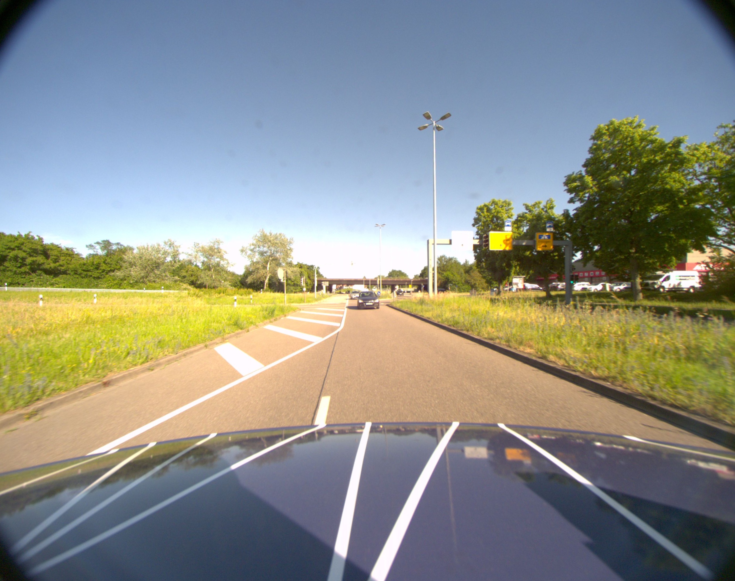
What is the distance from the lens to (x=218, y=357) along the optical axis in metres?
6.89

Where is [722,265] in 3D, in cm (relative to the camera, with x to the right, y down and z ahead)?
(3181, -252, 2326)

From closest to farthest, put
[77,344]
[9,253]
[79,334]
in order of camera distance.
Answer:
[77,344] < [79,334] < [9,253]

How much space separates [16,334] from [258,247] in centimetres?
6890

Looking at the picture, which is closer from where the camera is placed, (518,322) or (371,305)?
(518,322)

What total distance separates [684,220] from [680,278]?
16.3 m

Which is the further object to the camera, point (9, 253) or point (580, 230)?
point (9, 253)

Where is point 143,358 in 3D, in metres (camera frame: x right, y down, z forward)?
(-5.17, 1.49, 5.94)

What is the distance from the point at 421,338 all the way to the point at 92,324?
11.7 meters

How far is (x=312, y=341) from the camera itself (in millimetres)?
8617

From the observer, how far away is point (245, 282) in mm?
76052

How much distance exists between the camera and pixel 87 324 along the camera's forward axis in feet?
31.6

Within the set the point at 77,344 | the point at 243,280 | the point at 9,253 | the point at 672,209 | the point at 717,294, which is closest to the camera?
the point at 77,344

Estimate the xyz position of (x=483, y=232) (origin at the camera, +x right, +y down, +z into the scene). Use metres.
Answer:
(19.99, -10.65, 45.07)

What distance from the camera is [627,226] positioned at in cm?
2065

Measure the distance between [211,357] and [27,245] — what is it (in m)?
59.7

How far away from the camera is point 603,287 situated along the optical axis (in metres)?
34.1

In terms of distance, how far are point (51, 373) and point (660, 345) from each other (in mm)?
10509

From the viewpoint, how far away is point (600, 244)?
2459cm

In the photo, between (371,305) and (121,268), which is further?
(121,268)

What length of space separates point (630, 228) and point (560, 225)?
817 centimetres

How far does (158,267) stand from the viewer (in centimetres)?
5087

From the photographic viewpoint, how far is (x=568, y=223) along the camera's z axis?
25836 millimetres
